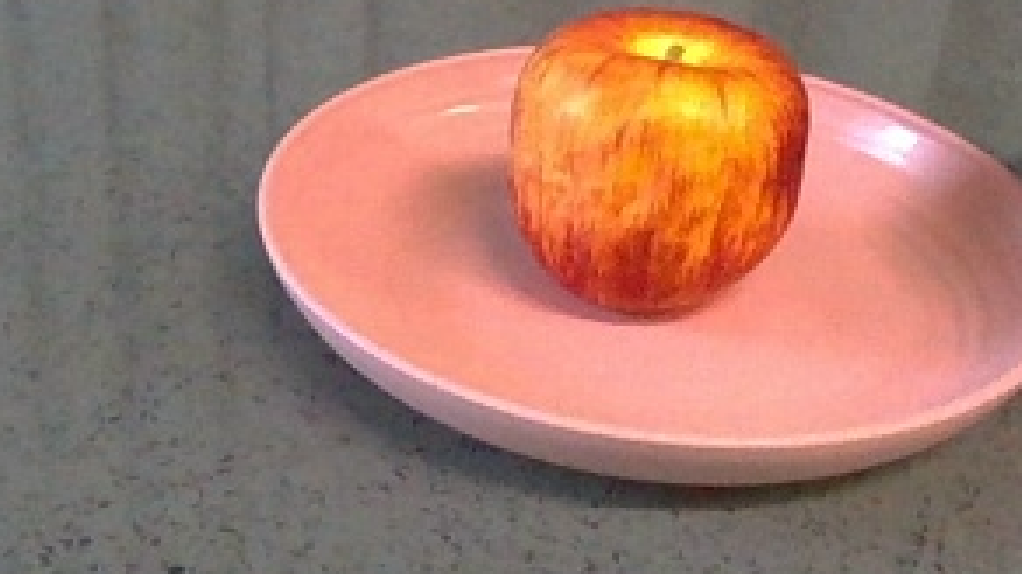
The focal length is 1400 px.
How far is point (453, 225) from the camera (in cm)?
37.3
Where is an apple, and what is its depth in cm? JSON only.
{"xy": [659, 162], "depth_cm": 30.2}
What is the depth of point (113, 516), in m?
0.279
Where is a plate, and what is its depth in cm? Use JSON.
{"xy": [418, 229], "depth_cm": 36.9}
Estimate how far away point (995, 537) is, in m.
0.277
